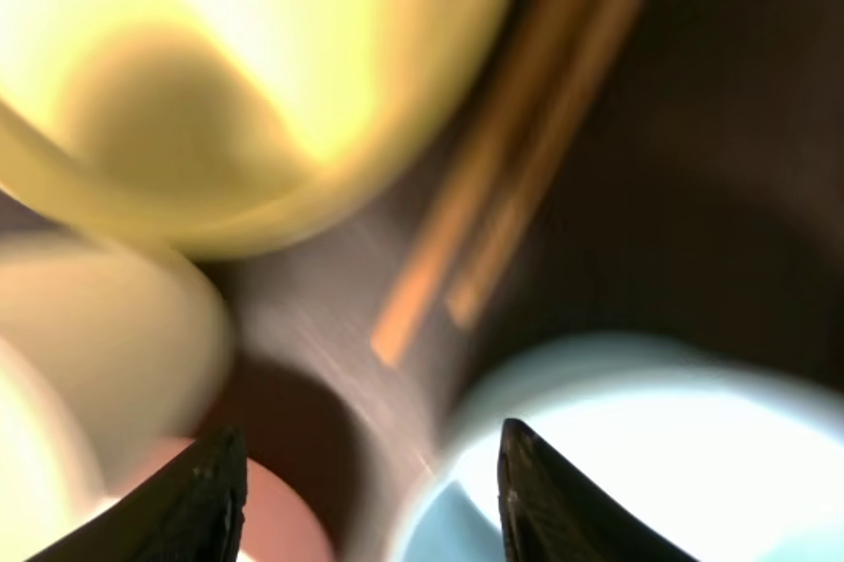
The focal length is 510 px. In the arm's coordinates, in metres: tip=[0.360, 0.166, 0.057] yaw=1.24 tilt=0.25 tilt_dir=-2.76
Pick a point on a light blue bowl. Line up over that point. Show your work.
Light blue bowl: pixel (722, 447)
Where the gripper would land: (401, 341)
Offset right in the image ~ 0.095 m
Offset up in the image ~ -0.025 m
Image right, in the arm's axes = (cos(yaw), sin(yaw)) = (cos(1.24), sin(1.24)) = (0.325, 0.946)
Image up, in the arm's axes = (-sin(yaw), cos(yaw)) = (-0.946, 0.325)
Move = offset right * image right + offset up * image up = 0.095 * (0.325, 0.946) + (-0.025) * (-0.946, 0.325) = (0.055, 0.082) m
New position = tip + move = (0.360, 0.166) + (0.055, 0.082) = (0.415, 0.248) m
Distance to move = sqrt(0.055**2 + 0.082**2) = 0.099 m
Already lined up (within 0.02 m)? 0.099 >= 0.02, so no
